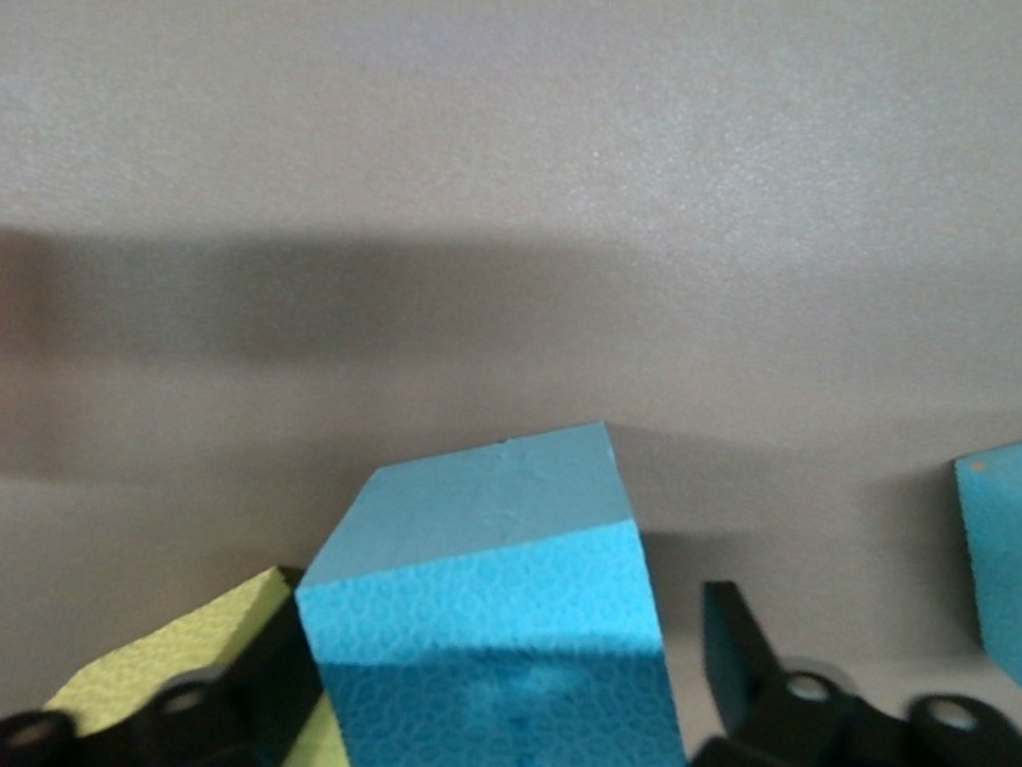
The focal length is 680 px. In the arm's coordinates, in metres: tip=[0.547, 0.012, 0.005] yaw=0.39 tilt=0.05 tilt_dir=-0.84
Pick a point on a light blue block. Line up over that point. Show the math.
Light blue block: pixel (479, 608)
Where the gripper would land: (518, 596)
Gap right in the picture ≈ -0.004 m
Gap up in the picture ≈ 0.027 m
Picture right, in the arm's axes = (cos(yaw), sin(yaw)) = (cos(0.39), sin(0.39)) = (0.925, 0.380)
Picture up, in the arm's axes = (-sin(yaw), cos(yaw)) = (-0.380, 0.925)
Move = gap right × picture right + gap up × picture up = -0.004 × (0.925, 0.380) + 0.027 × (-0.380, 0.925) = (-0.014, 0.023) m
Target = tip + move = (0.547, 0.012) + (-0.014, 0.023) = (0.533, 0.035) m
Length of the move = √((-0.014)² + 0.023²) = 0.027 m
Already lined up (within 0.02 m)? 0.027 ≥ 0.02, so no
